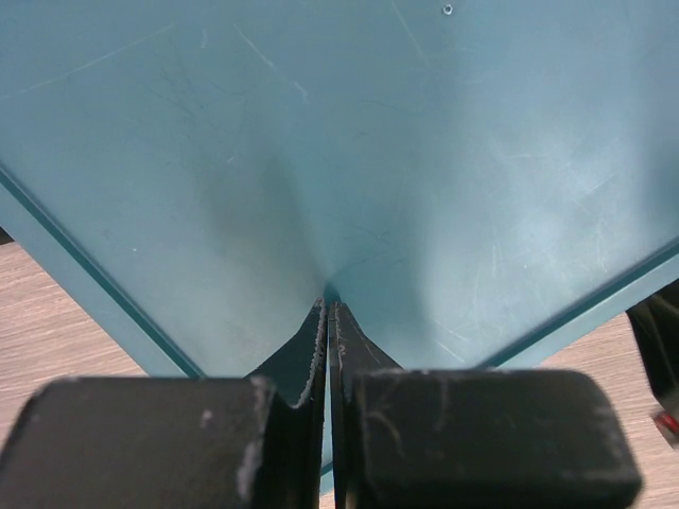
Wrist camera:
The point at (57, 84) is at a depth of 137 mm.
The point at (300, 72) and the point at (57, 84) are 81 mm apart.
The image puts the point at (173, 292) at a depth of 161 mm.
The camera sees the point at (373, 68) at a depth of 147 mm.
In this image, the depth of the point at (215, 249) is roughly 158 mm.
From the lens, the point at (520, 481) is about 29 mm away.
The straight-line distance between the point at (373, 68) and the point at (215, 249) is 88 mm.
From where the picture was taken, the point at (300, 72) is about 144 mm away.
